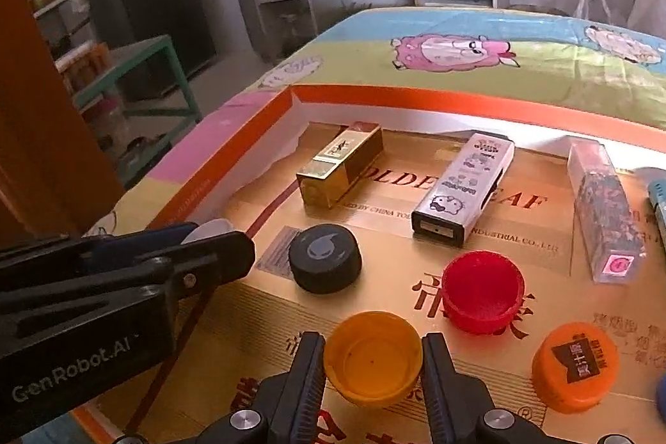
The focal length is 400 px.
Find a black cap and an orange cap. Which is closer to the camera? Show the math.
Black cap: at (324, 255), depth ≈ 15.8 cm
Orange cap: at (576, 359), depth ≈ 11.3 cm
Compare the depths: 11.3 < 15.8
Closer to the camera: orange cap
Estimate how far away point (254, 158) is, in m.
0.229
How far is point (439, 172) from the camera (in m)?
0.209
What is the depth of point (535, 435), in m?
0.068
